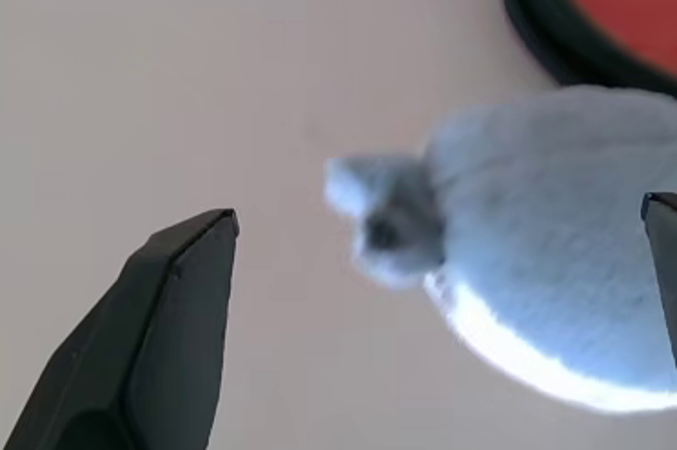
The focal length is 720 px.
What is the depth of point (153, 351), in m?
0.084
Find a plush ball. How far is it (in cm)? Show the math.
Location: (516, 224)
Edge pixels: (477, 350), (591, 87)
Size in the image = sqrt((591 - 477)^2 + (350 - 87)^2) = 287 px
Actual size: about 6.5 cm
Depth = focal length * actual size / size in the image = 720 * 6.5 / 287 = 16.3 cm
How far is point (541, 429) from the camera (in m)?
0.188
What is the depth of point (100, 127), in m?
0.237
